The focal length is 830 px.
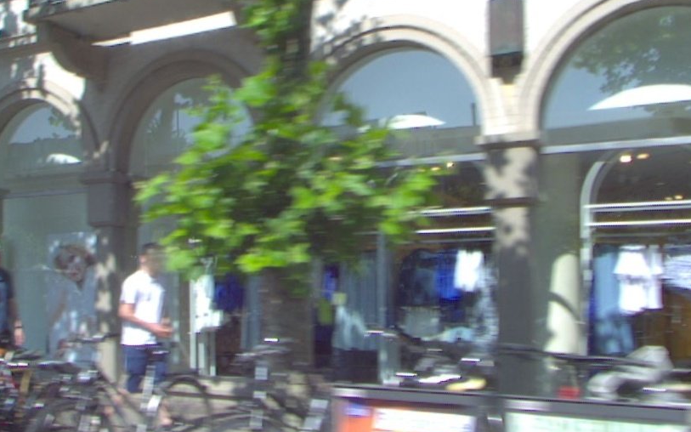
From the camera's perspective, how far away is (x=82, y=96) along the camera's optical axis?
34.2 ft

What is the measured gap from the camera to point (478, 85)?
8.38 meters

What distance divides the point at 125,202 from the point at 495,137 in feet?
15.2

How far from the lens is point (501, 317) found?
8.18 m

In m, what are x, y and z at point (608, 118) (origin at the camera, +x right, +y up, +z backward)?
(2.62, 0.92, -8.94)

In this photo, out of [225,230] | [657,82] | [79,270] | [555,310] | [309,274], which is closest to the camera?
[225,230]

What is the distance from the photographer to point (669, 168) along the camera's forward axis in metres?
12.9

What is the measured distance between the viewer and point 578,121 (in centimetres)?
906

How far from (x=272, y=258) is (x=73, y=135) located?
292 inches

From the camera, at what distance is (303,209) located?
4.73 meters

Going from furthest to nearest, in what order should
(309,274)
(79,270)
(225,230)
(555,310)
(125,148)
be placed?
1. (79,270)
2. (125,148)
3. (555,310)
4. (309,274)
5. (225,230)

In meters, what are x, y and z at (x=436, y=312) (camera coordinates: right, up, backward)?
(1.02, -1.07, -9.67)

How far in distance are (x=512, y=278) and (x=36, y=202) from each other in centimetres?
768

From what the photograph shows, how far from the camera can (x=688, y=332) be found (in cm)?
1249

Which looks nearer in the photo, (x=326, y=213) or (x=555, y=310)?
(x=326, y=213)

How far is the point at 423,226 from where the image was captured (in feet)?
18.2

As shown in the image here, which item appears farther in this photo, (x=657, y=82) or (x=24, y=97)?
(x=24, y=97)

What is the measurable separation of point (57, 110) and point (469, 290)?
20.1 ft

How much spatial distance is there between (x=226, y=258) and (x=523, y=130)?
4193 millimetres

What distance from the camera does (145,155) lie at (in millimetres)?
10593

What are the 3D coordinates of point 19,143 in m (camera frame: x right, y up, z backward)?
(-4.65, 1.02, -11.56)

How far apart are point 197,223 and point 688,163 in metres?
9.32

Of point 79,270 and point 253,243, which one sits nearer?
point 253,243
